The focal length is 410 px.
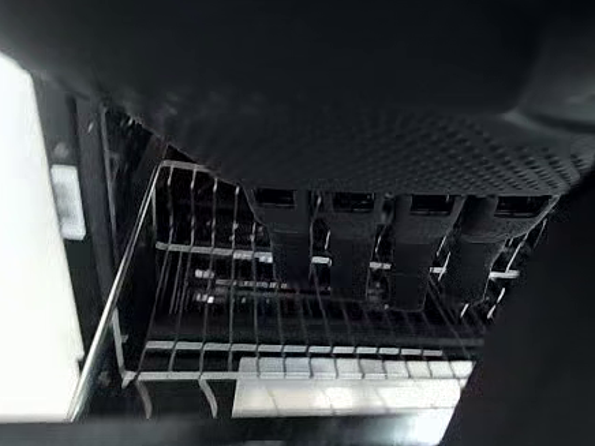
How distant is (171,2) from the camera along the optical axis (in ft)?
0.172

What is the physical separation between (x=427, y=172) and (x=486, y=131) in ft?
0.050

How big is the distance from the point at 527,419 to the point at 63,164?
343 mm

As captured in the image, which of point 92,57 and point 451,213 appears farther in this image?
point 451,213

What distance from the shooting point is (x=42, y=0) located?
0.047 meters

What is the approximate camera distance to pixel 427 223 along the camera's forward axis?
107 mm

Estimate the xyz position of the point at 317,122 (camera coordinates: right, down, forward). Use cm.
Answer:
(0.4, -1.7, 7.0)

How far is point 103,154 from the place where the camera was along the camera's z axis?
1.057 ft

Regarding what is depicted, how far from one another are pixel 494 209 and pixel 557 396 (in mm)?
52

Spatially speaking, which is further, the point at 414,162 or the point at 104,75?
the point at 414,162

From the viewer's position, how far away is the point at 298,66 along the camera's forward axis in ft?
0.186

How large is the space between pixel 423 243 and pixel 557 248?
4.7 cm

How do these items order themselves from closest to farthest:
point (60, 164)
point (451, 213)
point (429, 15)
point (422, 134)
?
1. point (429, 15)
2. point (422, 134)
3. point (451, 213)
4. point (60, 164)

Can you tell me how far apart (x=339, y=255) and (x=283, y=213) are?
1.07 inches

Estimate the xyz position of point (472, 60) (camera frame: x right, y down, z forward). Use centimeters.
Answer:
(2.4, -2.2, 5.5)

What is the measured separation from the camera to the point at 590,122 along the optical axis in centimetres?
6.6

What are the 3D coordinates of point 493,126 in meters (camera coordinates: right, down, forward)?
(0.033, -0.016, 0.067)

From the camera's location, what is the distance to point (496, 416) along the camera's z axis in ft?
0.247

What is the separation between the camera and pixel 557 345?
0.067 meters

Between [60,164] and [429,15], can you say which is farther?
[60,164]

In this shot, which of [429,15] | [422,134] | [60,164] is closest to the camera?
[429,15]

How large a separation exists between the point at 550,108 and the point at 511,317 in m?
0.040

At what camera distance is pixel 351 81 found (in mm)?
60
